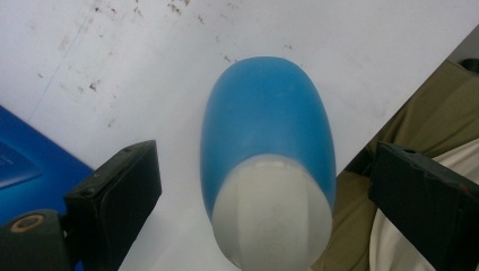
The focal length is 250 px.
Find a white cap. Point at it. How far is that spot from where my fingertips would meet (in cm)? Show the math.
Where the fingertips would meet: at (262, 150), depth ≈ 11.2 cm
White cap: at (271, 220), depth ≈ 5.7 cm
Ahead = object depth − fingertip depth = 5.7 − 11.2 = -5.5 cm
Right of the fingertips ≈ -0.3 cm
Down from the fingertips ≈ 1.3 cm
Total distance = √(ahead² + right² + down²) = √((-5.5)² + (-0.3)² + 1.3²) = 5.7 cm
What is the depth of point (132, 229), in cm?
7.8
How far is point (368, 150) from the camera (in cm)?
41.6
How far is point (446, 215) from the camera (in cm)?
6.4
